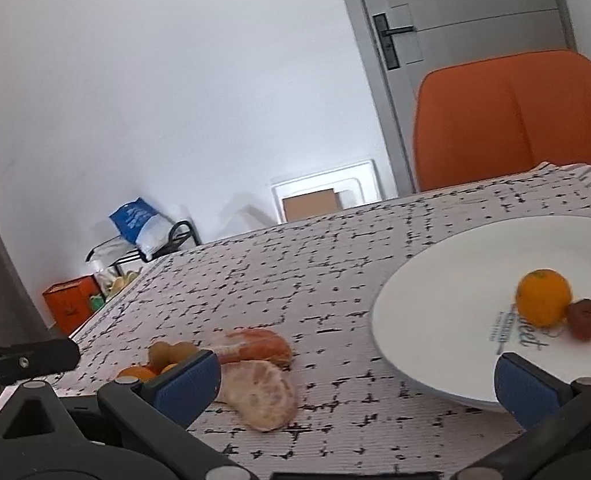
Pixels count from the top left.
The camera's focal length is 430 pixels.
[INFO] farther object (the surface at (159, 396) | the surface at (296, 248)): the surface at (296, 248)
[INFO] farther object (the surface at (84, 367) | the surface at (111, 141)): the surface at (111, 141)
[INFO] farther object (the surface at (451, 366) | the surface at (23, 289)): the surface at (23, 289)
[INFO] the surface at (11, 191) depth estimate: 238.4 cm
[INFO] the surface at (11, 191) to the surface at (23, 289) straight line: 64.1 cm
